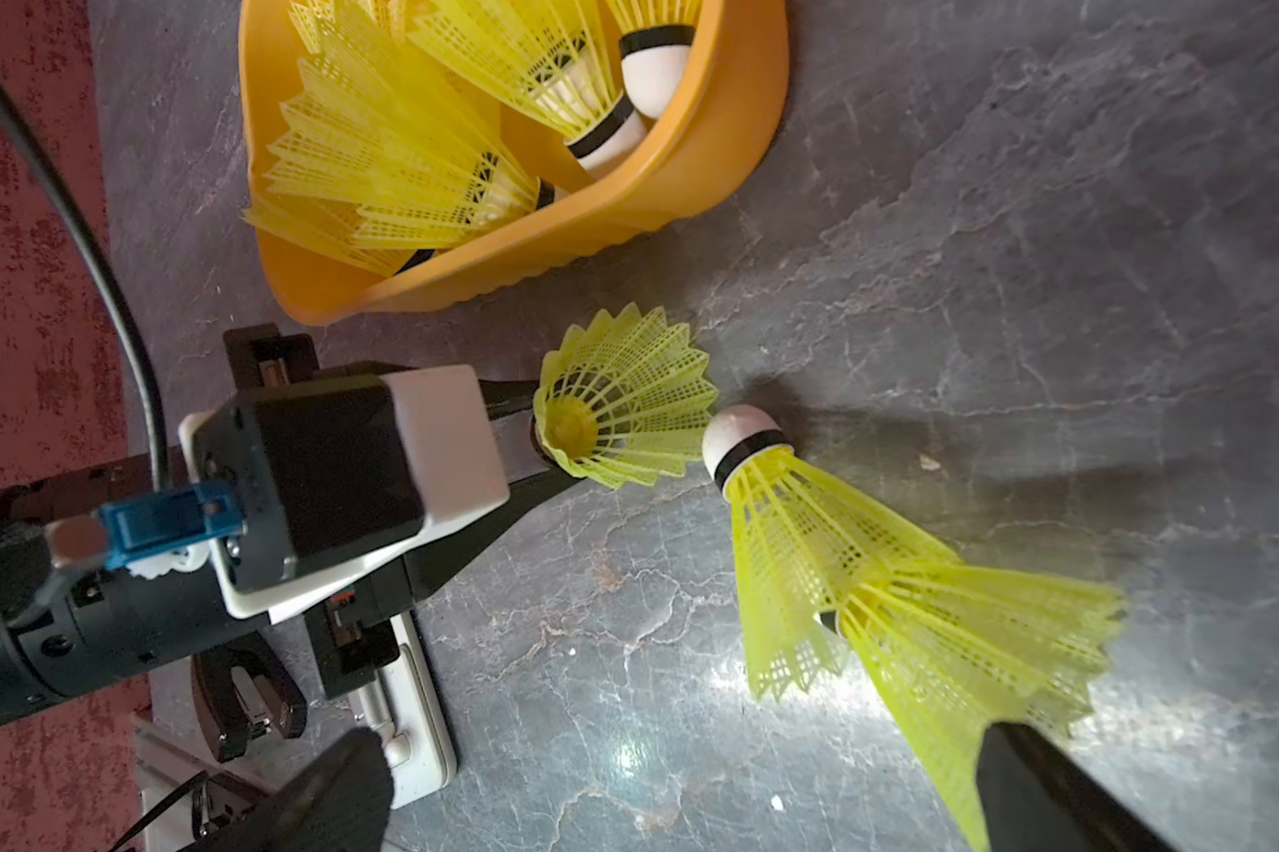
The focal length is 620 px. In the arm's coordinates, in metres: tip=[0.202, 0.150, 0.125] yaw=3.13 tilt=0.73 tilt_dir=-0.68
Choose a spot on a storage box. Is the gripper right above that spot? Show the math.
Storage box: at (669, 169)
Going straight down, the gripper lands at: (858, 619)
Error right in the image: about -0.049 m
Error up in the image: about 0.109 m
Image right, in the arm's axes = (cos(yaw), sin(yaw)) = (cos(3.13), sin(3.13)) = (-1.000, 0.012)
Image up, in the arm's axes = (-sin(yaw), cos(yaw)) = (-0.012, -1.000)
Move = error right * image right + error up * image up = -0.049 * (-1.000, 0.012) + 0.109 * (-0.012, -1.000) = (0.048, -0.110) m
New position = tip + move = (0.202, 0.150) + (0.048, -0.110) = (0.250, 0.040) m
Distance to move = sqrt(0.048^2 + (-0.110)^2) = 0.120 m
Lined up (within 0.02 m)? 0.120 >= 0.02, so no
